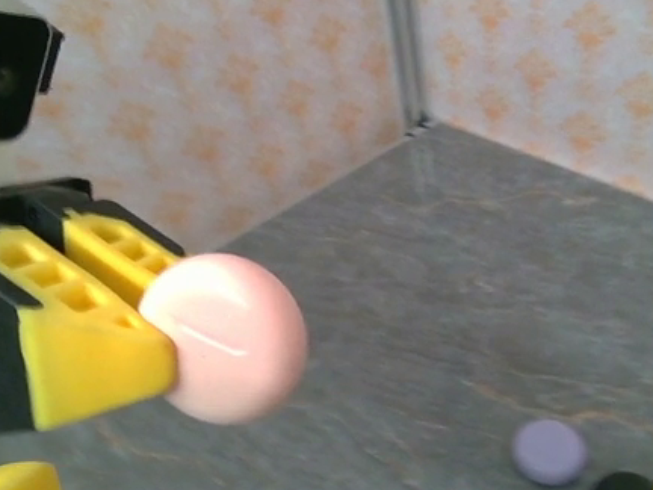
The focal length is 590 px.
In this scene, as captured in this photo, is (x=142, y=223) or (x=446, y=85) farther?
(x=446, y=85)

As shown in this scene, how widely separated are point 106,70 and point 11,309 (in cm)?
58.0

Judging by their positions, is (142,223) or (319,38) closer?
(142,223)

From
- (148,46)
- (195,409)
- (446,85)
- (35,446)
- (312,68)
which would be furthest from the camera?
(446,85)

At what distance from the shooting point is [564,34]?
0.655 meters

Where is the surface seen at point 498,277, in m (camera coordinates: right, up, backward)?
(0.173, -0.033, -0.588)

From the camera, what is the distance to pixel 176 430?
1.731 feet

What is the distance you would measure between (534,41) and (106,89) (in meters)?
0.496

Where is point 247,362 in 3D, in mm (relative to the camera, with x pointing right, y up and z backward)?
(-21, -31, -156)

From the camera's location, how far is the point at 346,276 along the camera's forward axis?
641 mm

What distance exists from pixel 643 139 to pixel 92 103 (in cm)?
60.7

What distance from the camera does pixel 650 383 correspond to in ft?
1.485

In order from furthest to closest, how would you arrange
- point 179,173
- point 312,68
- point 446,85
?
point 446,85 → point 312,68 → point 179,173

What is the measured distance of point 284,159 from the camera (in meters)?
0.846

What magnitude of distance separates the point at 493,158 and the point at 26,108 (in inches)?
25.92

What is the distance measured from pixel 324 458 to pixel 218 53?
49.8 centimetres

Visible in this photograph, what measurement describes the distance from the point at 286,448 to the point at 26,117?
36.8 cm

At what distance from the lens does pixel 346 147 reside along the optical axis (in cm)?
90.0

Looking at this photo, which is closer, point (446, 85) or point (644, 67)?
point (644, 67)

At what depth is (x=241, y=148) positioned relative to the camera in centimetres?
80.0

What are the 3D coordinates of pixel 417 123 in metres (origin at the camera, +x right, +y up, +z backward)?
(0.144, 0.191, -0.931)

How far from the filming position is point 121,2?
2.125 ft

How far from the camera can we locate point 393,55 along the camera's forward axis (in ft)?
2.870
